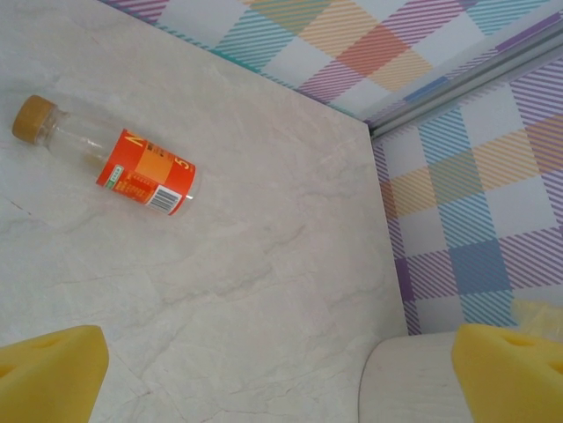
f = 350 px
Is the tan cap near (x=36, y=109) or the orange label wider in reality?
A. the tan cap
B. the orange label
B
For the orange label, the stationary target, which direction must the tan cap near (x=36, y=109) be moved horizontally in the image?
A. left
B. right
B
